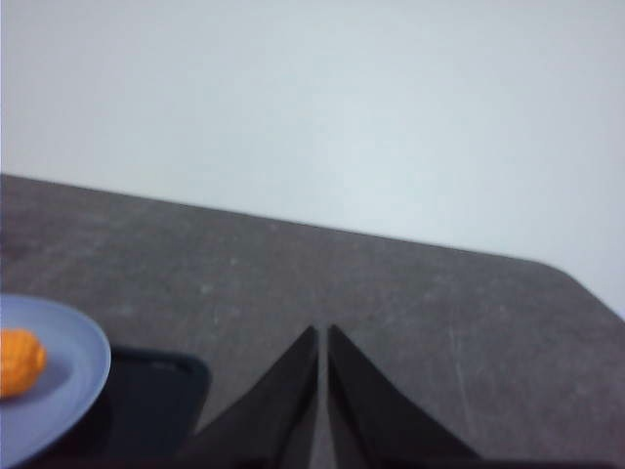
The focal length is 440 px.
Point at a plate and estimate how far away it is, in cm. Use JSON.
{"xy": [35, 417], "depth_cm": 29.1}
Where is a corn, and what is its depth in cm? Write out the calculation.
Pixel: (22, 352)
Edge pixels: (23, 329), (23, 392)
Apparent size = 392 - 329 = 63 px
Actual size ≈ 4.1 cm
Distance = focal length × actual size / apparent size = 440 × 4.1 / 63 = 28.6 cm
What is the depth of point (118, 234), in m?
0.59
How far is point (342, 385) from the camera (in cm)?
8.7
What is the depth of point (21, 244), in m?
0.52
